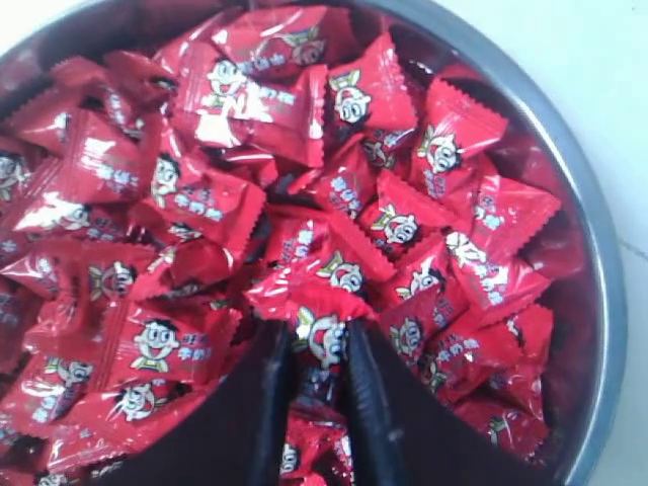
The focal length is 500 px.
d(point 308,467, point 74,451) (centimetres) ... 8.3
lens-to-point 308,467 distance (centimetres) ... 17.5
point 556,83 distance from viewpoint (centimetres) ... 17.4
